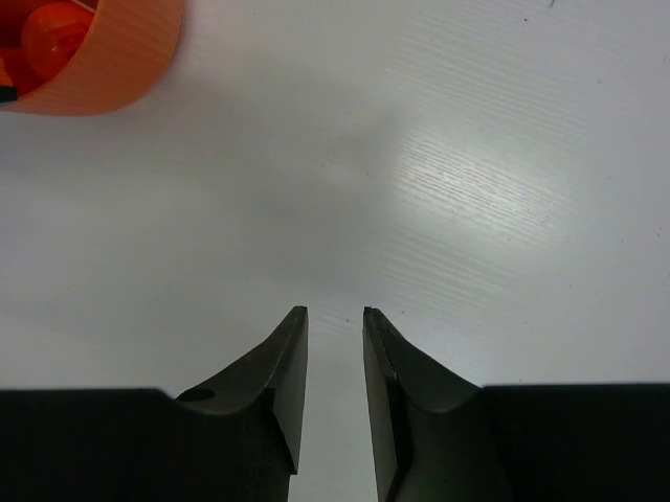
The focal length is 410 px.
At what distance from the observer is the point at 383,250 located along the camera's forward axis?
0.956 feet

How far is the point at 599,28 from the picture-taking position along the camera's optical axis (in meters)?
0.246

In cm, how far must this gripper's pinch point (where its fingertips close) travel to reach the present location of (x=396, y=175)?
15.5

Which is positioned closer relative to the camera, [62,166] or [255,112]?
[255,112]

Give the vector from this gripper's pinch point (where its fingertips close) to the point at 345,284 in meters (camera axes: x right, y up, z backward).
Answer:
(0.005, 0.001, -0.151)

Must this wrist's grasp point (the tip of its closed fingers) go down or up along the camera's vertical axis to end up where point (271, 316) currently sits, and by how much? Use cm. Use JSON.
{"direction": "down", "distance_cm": 2.4}

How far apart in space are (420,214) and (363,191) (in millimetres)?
42

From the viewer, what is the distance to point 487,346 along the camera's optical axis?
0.303m

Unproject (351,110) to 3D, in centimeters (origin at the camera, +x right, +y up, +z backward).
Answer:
(0.6, 9.6, -27.0)

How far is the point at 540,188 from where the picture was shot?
27.2 cm

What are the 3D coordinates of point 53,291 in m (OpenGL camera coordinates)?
(-0.228, -0.028, -0.322)

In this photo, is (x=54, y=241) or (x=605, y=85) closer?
(x=605, y=85)

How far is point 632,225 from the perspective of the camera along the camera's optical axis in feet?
0.895

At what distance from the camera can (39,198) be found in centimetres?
30.4

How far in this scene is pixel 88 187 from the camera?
0.298 meters

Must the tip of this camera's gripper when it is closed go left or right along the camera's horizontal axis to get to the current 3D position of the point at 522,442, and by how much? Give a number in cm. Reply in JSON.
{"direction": "right", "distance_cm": 1.7}

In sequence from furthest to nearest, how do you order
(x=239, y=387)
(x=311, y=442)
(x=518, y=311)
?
(x=311, y=442) > (x=518, y=311) > (x=239, y=387)

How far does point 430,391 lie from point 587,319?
0.885 feet

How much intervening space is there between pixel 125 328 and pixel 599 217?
0.359m

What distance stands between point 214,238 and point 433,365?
0.240 metres

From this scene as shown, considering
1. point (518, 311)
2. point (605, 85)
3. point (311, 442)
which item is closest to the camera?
point (605, 85)

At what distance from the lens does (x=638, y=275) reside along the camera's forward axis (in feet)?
0.921

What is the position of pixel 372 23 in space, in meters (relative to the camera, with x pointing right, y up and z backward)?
(0.018, 0.146, -0.256)

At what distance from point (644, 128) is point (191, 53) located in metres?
0.296

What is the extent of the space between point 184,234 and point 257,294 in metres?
0.068

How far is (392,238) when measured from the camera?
0.289 metres

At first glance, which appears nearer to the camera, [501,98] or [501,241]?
[501,98]
